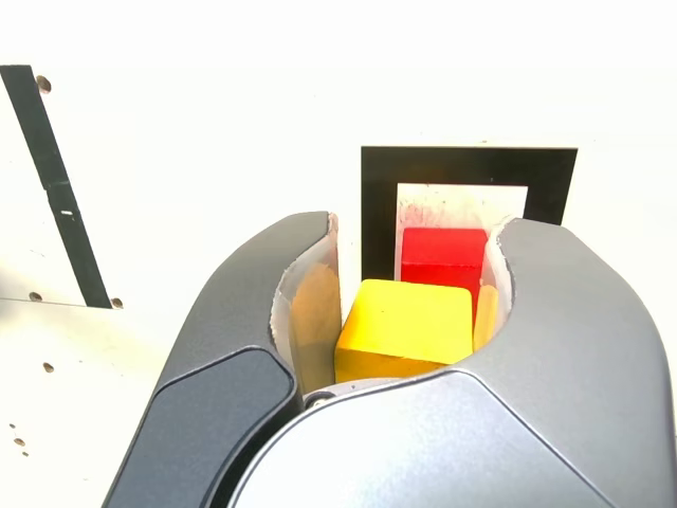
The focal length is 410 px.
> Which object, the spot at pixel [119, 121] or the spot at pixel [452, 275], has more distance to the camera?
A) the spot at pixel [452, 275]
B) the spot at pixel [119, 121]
B
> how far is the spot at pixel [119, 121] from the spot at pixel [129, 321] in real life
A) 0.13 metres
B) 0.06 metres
A
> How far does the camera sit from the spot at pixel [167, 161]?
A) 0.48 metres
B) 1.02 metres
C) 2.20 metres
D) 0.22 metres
D
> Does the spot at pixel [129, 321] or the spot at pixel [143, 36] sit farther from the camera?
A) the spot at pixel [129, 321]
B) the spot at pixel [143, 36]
A
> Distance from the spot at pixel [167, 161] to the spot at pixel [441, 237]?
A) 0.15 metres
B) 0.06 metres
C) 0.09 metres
A
